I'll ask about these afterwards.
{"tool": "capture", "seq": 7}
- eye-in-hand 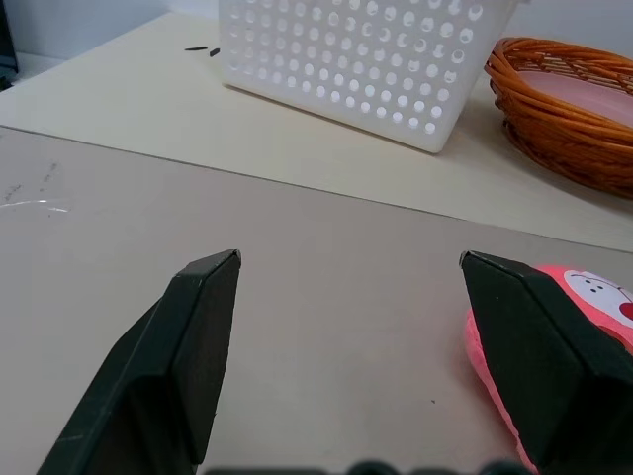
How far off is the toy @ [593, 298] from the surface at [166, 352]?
approx. 16.7 centimeters
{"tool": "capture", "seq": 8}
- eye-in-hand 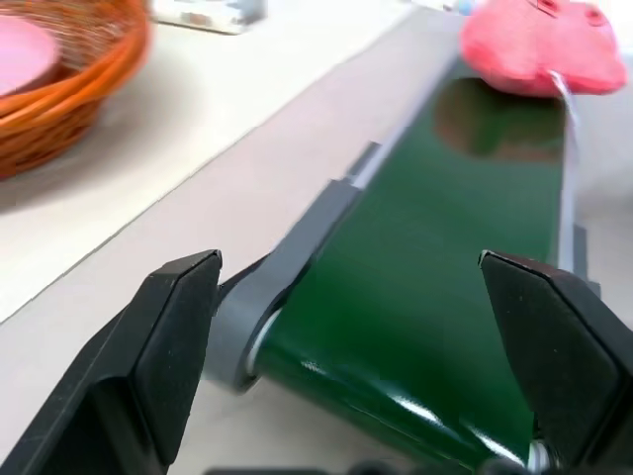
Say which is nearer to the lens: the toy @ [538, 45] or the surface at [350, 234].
the surface at [350, 234]
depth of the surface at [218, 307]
approx. 11.8 centimeters
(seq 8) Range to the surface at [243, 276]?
approx. 13.3 centimeters
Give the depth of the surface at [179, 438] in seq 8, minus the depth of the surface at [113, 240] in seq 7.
-13.4 centimeters
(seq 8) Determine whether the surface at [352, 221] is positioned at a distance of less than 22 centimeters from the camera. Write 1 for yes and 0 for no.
1
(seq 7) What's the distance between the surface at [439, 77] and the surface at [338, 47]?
approx. 8.3 centimeters
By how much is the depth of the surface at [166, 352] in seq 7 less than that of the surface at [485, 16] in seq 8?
20.6 centimeters
